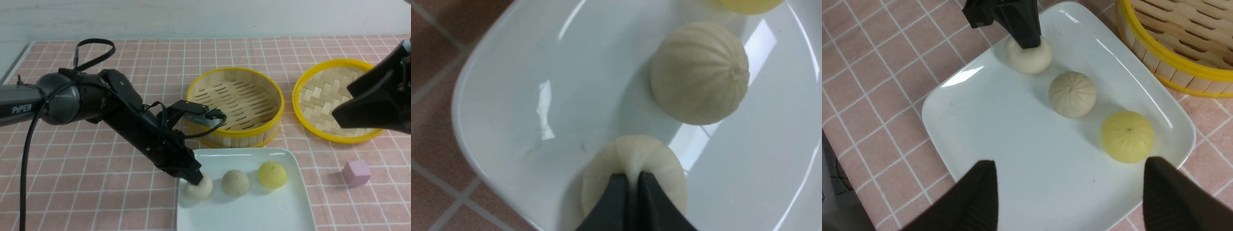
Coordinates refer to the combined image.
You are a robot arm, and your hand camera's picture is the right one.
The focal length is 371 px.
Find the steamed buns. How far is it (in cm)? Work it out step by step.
Position in the image: (1072, 94)
Opposite edges: (1049, 87), (1095, 102)
Apparent size = sqrt((1095 - 1049)**2 + (102 - 87)**2) = 48 px
Physical size ~ 5.3 cm
Depth = focal length * physical size / apparent size = 371 * 5.3 / 48 = 41.0 cm
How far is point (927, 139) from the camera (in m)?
0.44
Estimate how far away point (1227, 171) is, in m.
0.39
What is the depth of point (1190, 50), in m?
0.42
